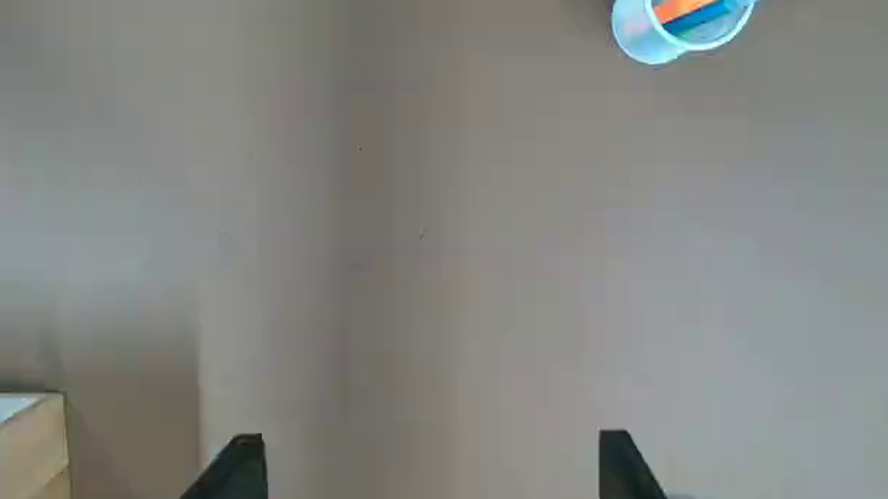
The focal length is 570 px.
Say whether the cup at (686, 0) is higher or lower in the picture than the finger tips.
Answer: The cup at (686, 0) is higher in the picture.
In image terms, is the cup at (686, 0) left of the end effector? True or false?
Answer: False.
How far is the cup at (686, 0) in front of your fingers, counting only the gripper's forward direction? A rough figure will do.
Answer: 33 cm more.
